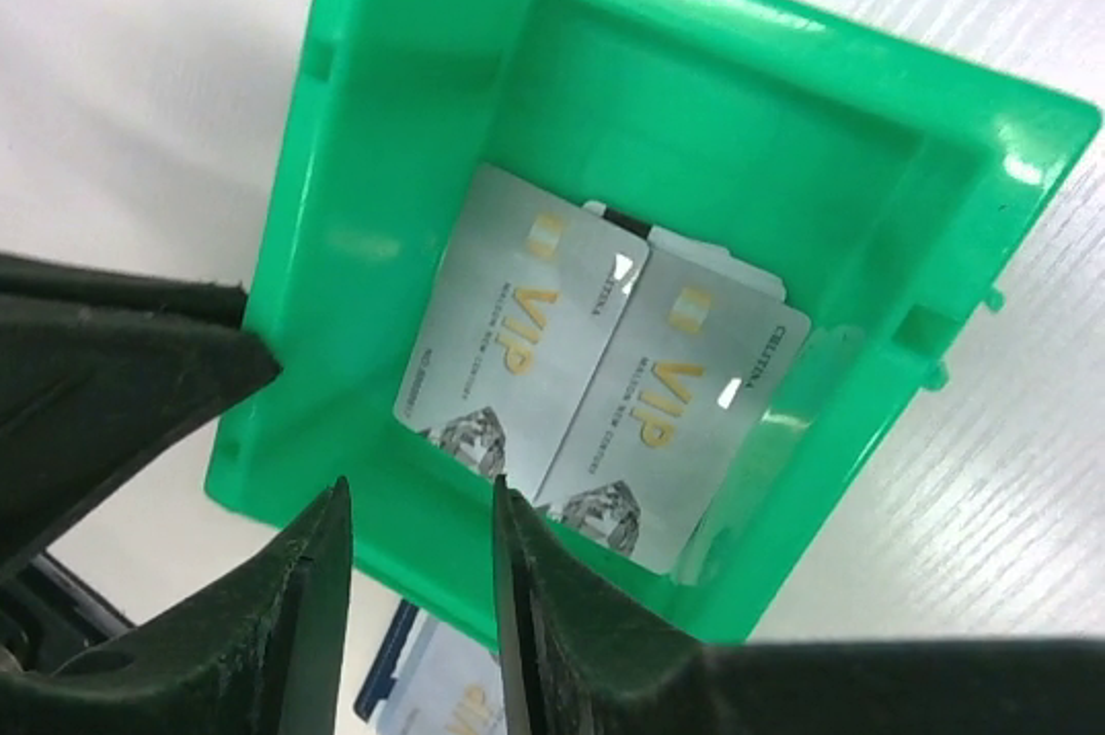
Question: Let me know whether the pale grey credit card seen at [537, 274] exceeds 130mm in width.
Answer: Nope.

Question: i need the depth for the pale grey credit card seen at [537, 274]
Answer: Roughly 22.4cm.

